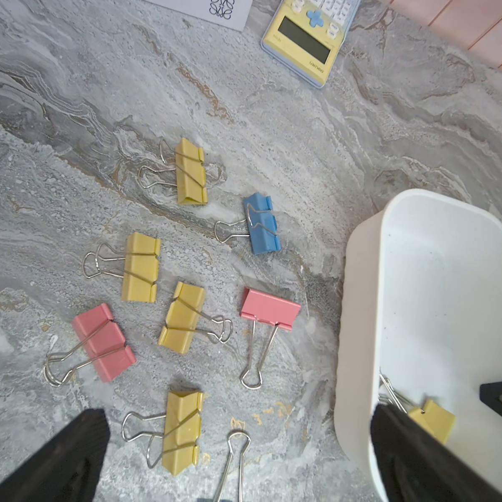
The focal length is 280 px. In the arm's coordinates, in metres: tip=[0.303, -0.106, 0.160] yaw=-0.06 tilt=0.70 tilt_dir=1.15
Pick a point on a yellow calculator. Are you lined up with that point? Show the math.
Yellow calculator: at (306, 38)
Where the gripper would land if it went straight down: (189, 353)
Gap right in the picture ≈ 0.112 m
Gap up in the picture ≈ 0.297 m
Picture right, in the arm's axes = (cos(yaw), sin(yaw)) = (cos(-0.06), sin(-0.06)) = (0.998, -0.060)
Picture up, in the arm's axes = (-sin(yaw), cos(yaw)) = (0.060, 0.998)
Move = gap right × picture right + gap up × picture up = 0.112 × (0.998, -0.060) + 0.297 × (0.060, 0.998) = (0.130, 0.290) m
New position = tip + move = (0.303, -0.106) + (0.130, 0.290) = (0.433, 0.184) m
Length of the move = √(0.130² + 0.290²) = 0.318 m
Lined up (within 0.02 m)? 0.318 ≥ 0.02, so no
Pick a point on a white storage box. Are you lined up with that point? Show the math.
White storage box: at (358, 312)
Where the gripper would land if it went straight down: (189, 353)
Gap right in the picture ≈ 0.137 m
Gap up in the picture ≈ 0.030 m
Picture right, in the arm's axes = (cos(yaw), sin(yaw)) = (cos(-0.06), sin(-0.06)) = (0.998, -0.060)
Picture up, in the arm's axes = (-sin(yaw), cos(yaw)) = (0.060, 0.998)
Move = gap right × picture right + gap up × picture up = 0.137 × (0.998, -0.060) + 0.030 × (0.060, 0.998) = (0.139, 0.022) m
New position = tip + move = (0.303, -0.106) + (0.139, 0.022) = (0.442, -0.084) m
Length of the move = √(0.139² + 0.022²) = 0.141 m
Lined up (within 0.02 m)? 0.141 ≥ 0.02, so no
